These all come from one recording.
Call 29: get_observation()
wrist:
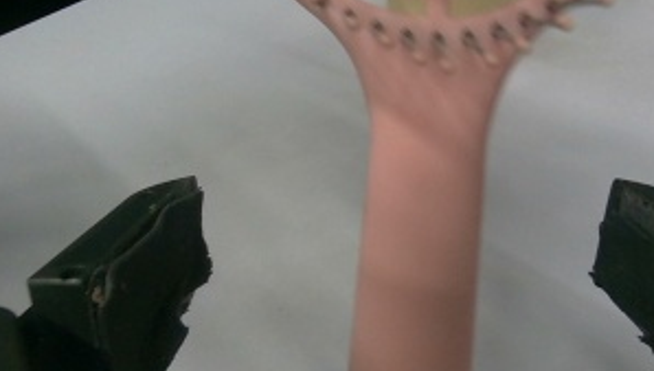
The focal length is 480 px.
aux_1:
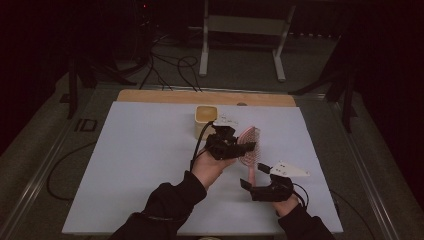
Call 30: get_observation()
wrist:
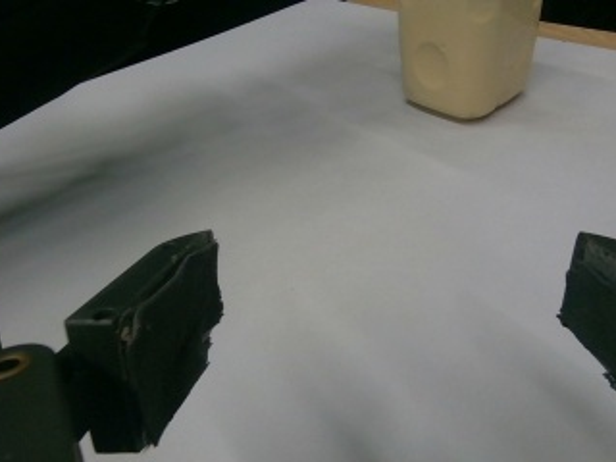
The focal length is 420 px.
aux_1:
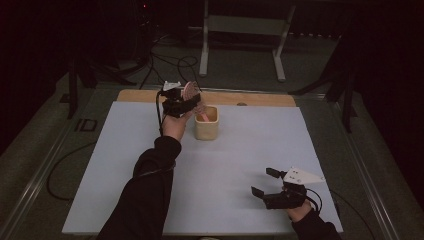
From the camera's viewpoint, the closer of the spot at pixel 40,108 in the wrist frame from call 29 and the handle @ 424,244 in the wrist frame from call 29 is the handle @ 424,244 in the wrist frame from call 29.
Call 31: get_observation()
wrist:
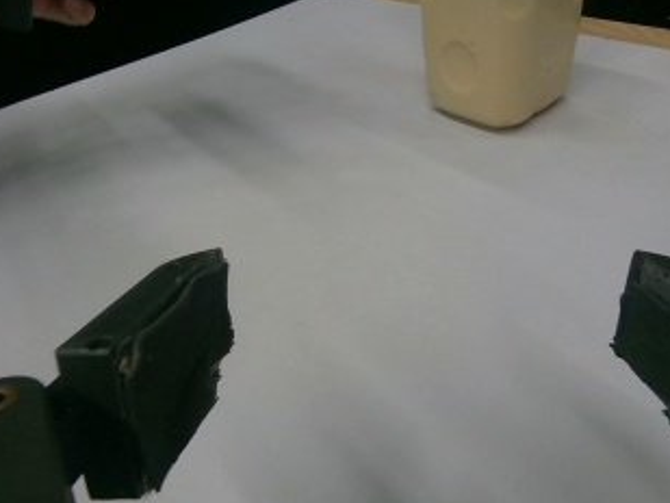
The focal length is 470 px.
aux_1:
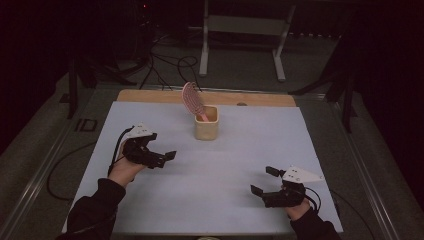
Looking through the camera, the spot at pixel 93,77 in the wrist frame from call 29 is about 37.0cm away.
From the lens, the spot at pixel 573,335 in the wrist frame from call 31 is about 18.6cm away.
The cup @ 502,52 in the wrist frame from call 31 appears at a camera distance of 26.7cm.
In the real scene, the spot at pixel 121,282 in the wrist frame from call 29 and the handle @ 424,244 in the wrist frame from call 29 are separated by 5.4cm, point to point.
